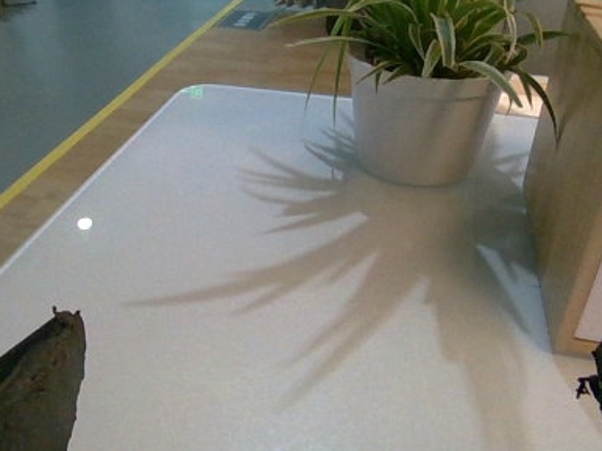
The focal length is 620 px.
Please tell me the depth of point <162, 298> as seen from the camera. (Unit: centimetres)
52.4 cm
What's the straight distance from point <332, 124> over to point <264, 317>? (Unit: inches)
15.1 in
